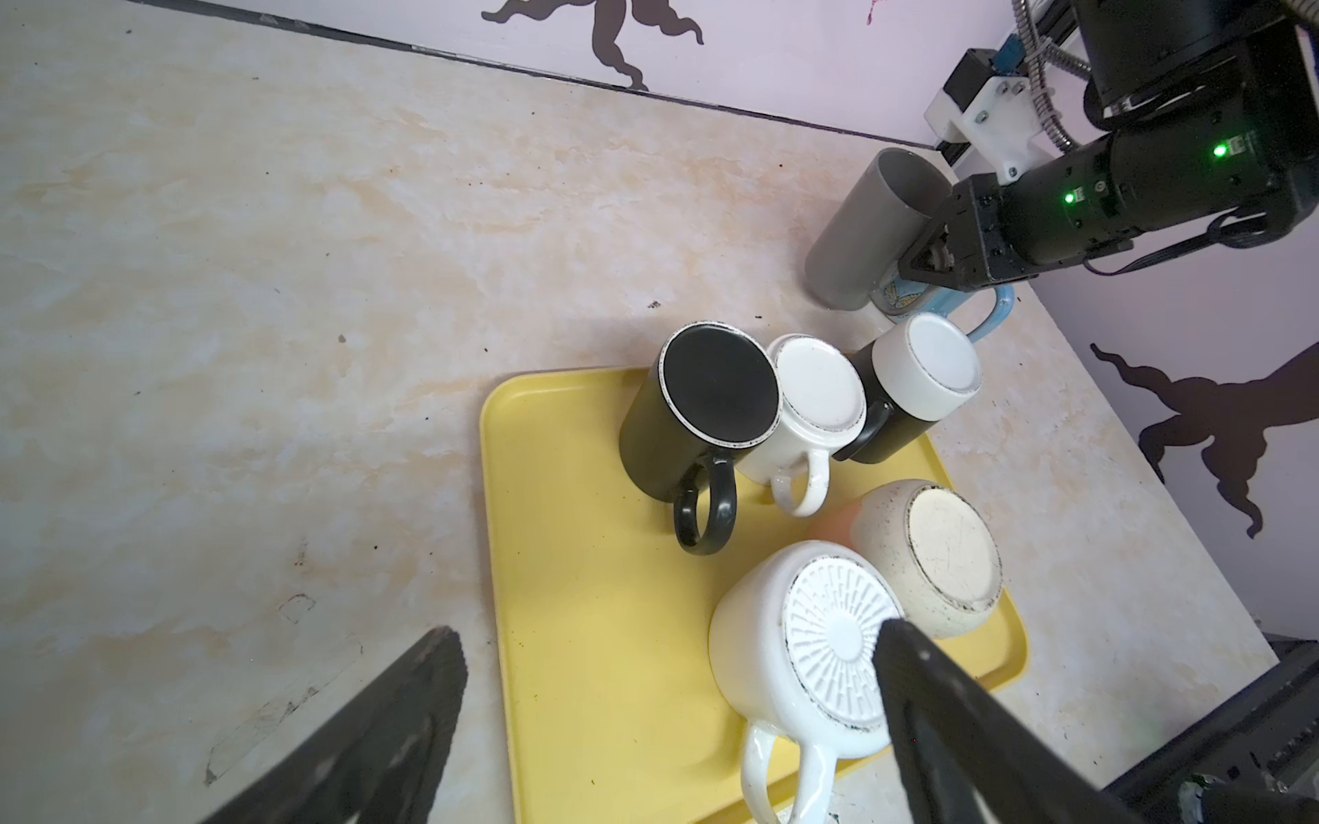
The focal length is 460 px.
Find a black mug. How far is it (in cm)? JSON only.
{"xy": [703, 413], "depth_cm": 25.7}
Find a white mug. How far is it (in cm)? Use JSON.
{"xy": [821, 399], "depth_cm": 31.1}
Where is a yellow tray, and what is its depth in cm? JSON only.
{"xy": [625, 730], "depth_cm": 25.9}
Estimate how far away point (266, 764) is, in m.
0.21
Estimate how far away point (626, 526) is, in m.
0.31
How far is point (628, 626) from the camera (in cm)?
28.4
